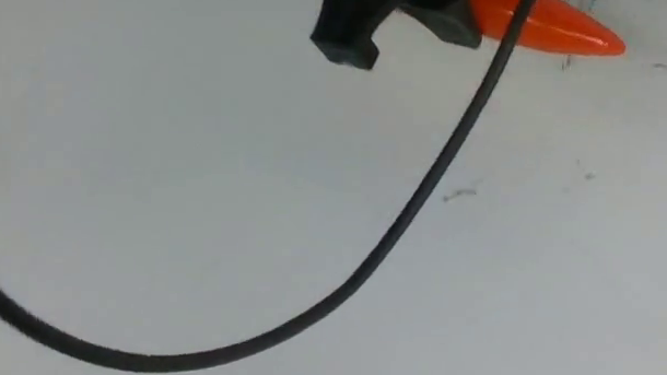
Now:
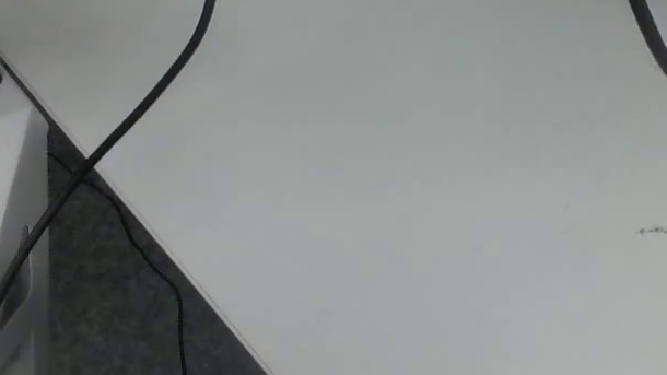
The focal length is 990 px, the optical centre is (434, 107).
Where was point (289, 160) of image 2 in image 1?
[78, 240]
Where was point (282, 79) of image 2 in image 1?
[49, 158]
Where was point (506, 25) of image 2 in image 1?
[262, 33]
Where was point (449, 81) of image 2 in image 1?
[220, 107]
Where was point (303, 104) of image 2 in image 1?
[78, 177]
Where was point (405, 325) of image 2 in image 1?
[240, 368]
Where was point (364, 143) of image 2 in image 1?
[151, 198]
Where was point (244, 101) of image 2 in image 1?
[15, 193]
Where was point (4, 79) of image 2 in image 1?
out of view
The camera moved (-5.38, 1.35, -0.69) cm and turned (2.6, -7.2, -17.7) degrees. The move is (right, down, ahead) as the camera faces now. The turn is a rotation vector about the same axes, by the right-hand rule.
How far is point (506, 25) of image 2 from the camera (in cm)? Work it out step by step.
Match in image 1: (262, 33)
Lens distortion: small
With the camera's turn undone = (262, 33) rotated by (-2.6, 7.2, 17.7) degrees = (410, 49)
Disparity in x = 410 - 506 = -96 px
Pixels from centre = 410 - 434 = -24 px
Depth = (focal length × move right - pixels from centre × move ahead) / disparity = (990 × (-5.38) - (-24) × (-0.69)) / (-96) = (-5326.2 - 16.56) / (-96) = -5342.76 / (-96) = 55.7 cm
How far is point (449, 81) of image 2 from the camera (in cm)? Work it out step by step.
Match in image 1: (220, 107)
Lens distortion: small
With the camera's turn undone = (220, 107) rotated by (-2.6, 7.2, 17.7) degrees = (349, 106)
Disparity in x = 349 - 449 = -100 px
Pixels from centre = 349 - 434 = -85 px
Depth = (focal length × move right - pixels from centre × move ahead) / disparity = (990 × (-5.38) - (-85) × (-0.69)) / (-100) = (-5326.2 - 58.65) / (-100) = -5384.85 / (-100) = 53.8 cm
